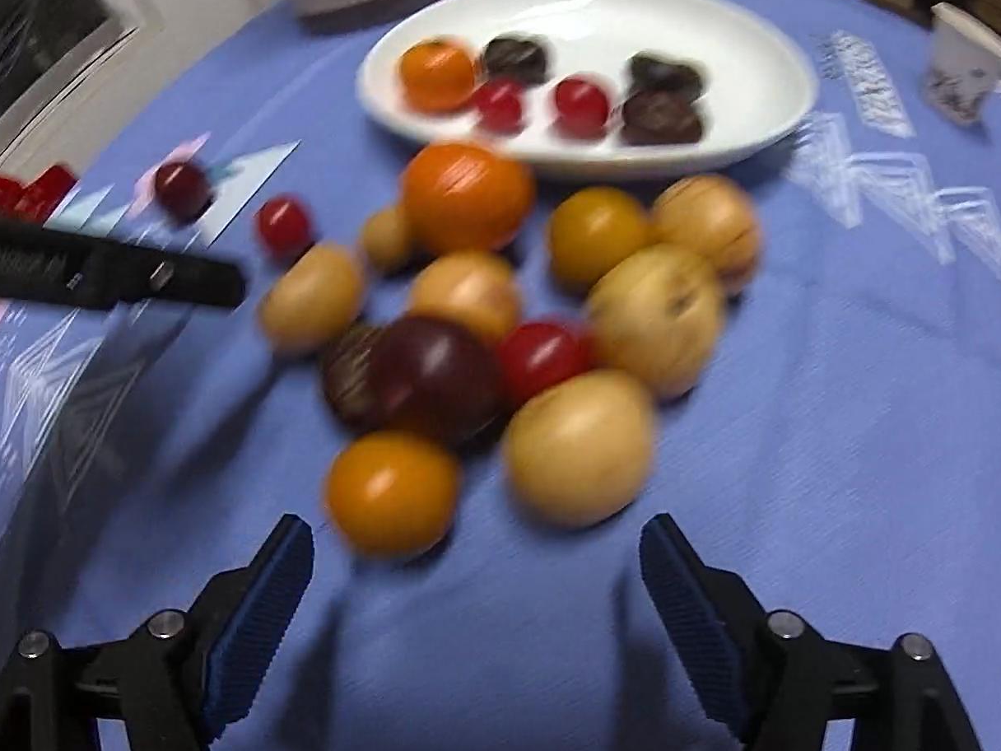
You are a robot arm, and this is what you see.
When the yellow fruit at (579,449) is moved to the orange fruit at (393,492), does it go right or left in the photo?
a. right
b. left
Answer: b.
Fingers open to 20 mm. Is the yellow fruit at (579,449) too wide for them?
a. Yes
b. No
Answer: a.
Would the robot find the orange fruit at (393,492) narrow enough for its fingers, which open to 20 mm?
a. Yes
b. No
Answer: b.
